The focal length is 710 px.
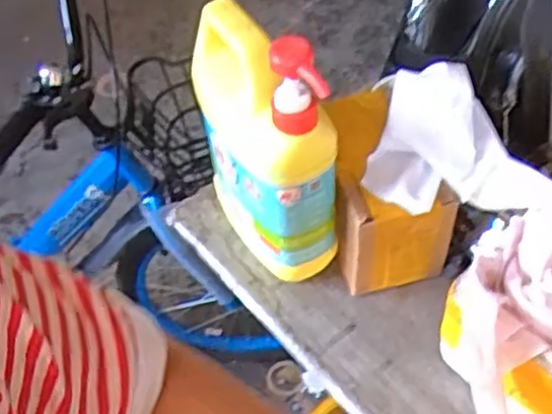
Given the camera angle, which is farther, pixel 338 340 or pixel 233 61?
pixel 338 340

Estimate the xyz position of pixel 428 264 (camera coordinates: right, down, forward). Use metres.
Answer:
(0.134, 0.050, 0.618)

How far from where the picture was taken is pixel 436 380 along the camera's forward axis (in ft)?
1.89

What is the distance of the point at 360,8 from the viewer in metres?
2.03

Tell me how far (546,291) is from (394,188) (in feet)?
0.49

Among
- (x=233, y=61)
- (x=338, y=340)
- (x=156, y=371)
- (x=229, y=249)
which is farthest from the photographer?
(x=229, y=249)

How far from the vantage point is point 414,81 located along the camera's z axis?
566 mm

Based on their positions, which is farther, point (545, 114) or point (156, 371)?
point (545, 114)

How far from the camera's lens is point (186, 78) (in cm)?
105.9

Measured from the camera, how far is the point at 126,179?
3.463 feet

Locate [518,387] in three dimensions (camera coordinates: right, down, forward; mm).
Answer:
(173, 128, 500)

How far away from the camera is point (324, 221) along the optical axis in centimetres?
57.7

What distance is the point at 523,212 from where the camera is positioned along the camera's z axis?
0.54m

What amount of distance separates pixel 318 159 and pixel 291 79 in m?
0.07

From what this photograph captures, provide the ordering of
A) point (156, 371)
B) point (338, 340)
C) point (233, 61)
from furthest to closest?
1. point (338, 340)
2. point (233, 61)
3. point (156, 371)

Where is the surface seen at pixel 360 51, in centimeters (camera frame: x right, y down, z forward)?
(23.9, -43.3, 198.9)

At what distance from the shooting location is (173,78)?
1.05 metres

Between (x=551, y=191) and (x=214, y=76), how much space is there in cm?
27.4

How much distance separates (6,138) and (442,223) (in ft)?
1.45

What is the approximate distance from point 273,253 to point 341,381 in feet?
0.39

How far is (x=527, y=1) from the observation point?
1.862 ft

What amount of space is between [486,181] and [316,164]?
0.468 ft

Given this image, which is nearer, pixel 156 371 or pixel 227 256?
pixel 156 371
